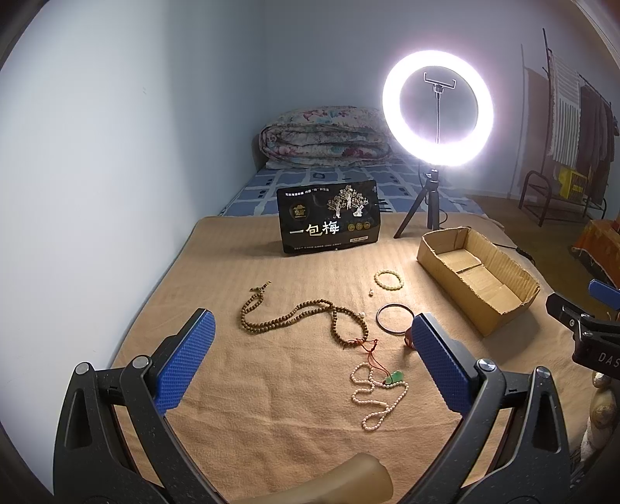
Can you tell if the folded quilt seen at (325, 135) is closer to the camera than the spot at pixel (236, 266)? No
Camera-to-tan blanket seen at (271, 387) range? Approximately 290 millimeters
Looking at this photo, is the green pendant seen at (395, 377) or the black snack bag seen at (329, 217) farther from where the picture was taken? The black snack bag
Does the spot at pixel (311, 137) lie beyond 500 millimeters of the camera? Yes
Of the spot at pixel (342, 181) and the spot at pixel (145, 268), is the latter farther from the camera? No
Checking: how far is the spot at pixel (470, 240) from my camera right now? Approximately 508 millimeters
how far away is the spot at pixel (398, 174) from the camera in this shot Approximately 1126 millimeters
The spot at pixel (256, 390) is how far from the camera? Approximately 286 millimeters
